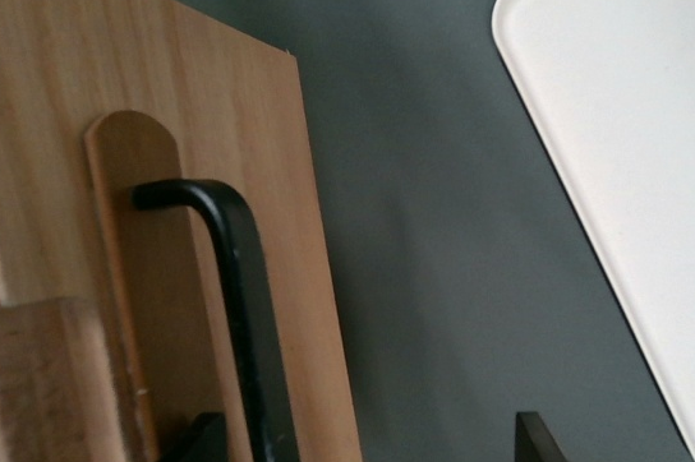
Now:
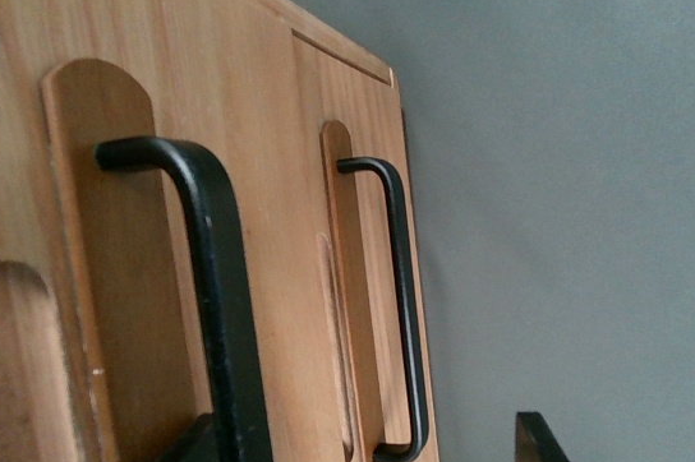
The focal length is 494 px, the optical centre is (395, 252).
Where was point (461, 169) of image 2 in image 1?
hidden
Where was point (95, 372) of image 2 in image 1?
moved
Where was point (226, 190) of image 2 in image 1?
on the gripper
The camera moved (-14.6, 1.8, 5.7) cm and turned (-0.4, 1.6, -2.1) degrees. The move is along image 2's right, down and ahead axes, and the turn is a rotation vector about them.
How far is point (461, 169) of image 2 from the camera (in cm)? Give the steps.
Same point in image 1: hidden, so can't triangulate
Estimated depth: about 37.0 cm
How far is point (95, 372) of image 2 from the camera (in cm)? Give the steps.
Same point in image 1: it moved, so can't triangulate
Estimated depth: about 11.6 cm
